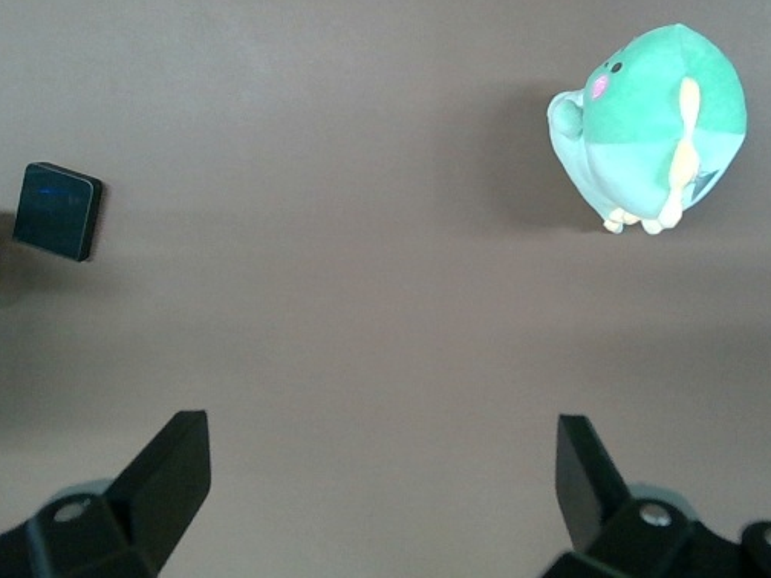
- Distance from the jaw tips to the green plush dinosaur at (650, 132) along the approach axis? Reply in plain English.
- Moving straight along its axis, the tool tip reaches the level of the green plush dinosaur at (650, 132) after 21.5 centimetres.
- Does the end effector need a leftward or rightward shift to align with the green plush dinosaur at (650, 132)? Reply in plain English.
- The green plush dinosaur at (650, 132) is positioned to the gripper's right.
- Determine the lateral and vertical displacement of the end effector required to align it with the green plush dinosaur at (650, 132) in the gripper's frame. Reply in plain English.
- To line the gripper up with the green plush dinosaur at (650, 132) in its own frame, it should move 15.2 centimetres to the right and 8.6 centimetres up.
